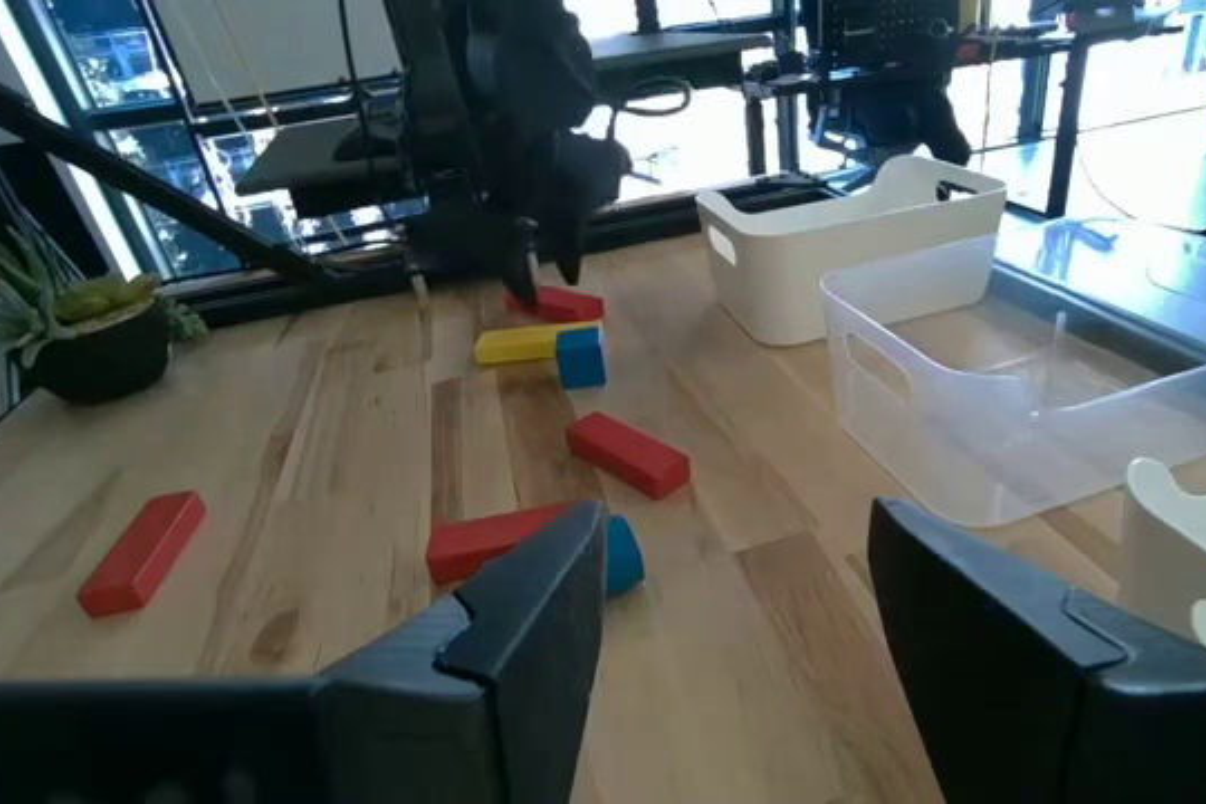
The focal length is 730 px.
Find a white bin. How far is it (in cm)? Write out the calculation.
Position in the image: (845, 246)
Edges: (713, 276), (998, 221)
Size in the image = sqrt((998 - 713)^2 + (276 - 221)^2) = 290 px
Actual size ≈ 20.0 cm
Depth = focal length * actual size / size in the image = 730 * 20.0 / 290 = 50.3 cm
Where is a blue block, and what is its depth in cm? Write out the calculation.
Position in the image: (581, 356)
Edges: (578, 328), (584, 386)
Size in the image = sqrt((584 - 578)^2 + (386 - 328)^2) = 58 px
Actual size ≈ 3.9 cm
Depth = focal length * actual size / size in the image = 730 * 3.9 / 58 = 49.1 cm
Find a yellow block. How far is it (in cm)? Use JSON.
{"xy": [517, 347], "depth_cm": 51.7}
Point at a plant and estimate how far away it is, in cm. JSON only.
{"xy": [50, 324], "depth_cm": 50.3}
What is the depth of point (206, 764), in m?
0.036
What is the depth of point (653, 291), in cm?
62.3
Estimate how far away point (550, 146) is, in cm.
46.2
